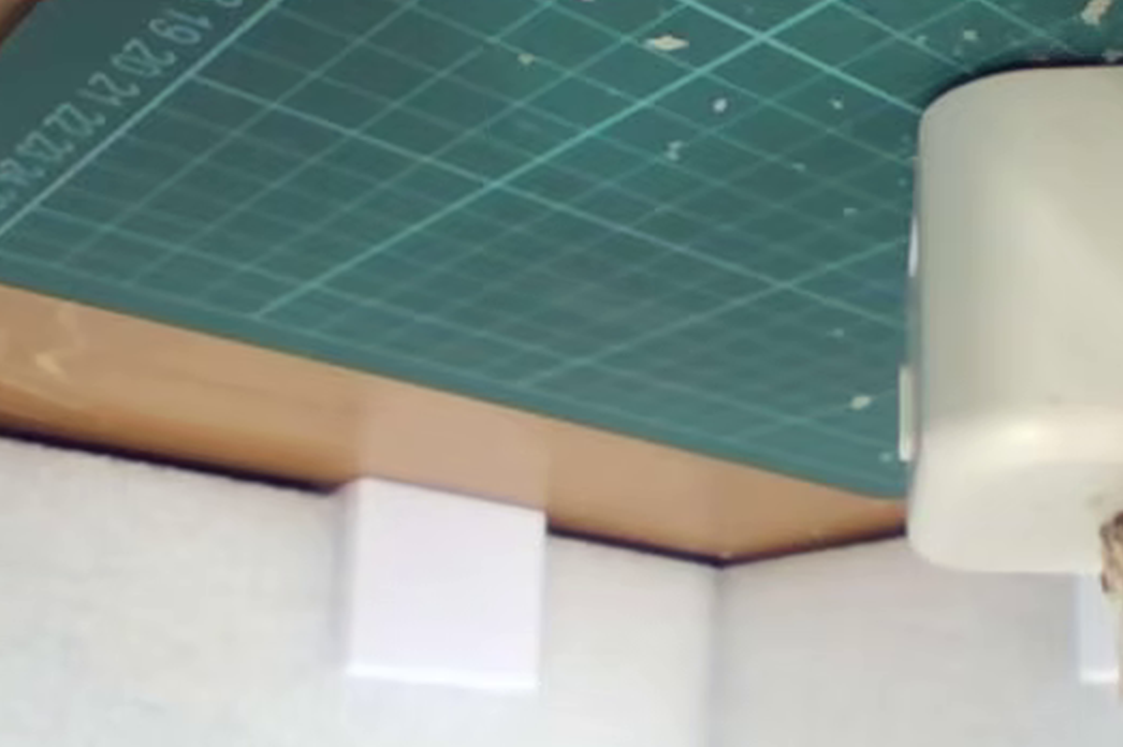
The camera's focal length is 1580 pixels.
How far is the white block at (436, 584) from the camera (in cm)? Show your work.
Physical size: about 7.4 cm
Endpoints: (339, 579), (543, 591)
Apparent size = sqrt((543 - 339)^2 + (591 - 579)^2) = 204 px
Distance = focal length * physical size / apparent size = 1580 * 7.4 / 204 = 57.3 cm
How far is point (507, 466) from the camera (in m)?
0.514
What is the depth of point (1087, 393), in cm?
23.4
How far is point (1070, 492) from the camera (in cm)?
25.9
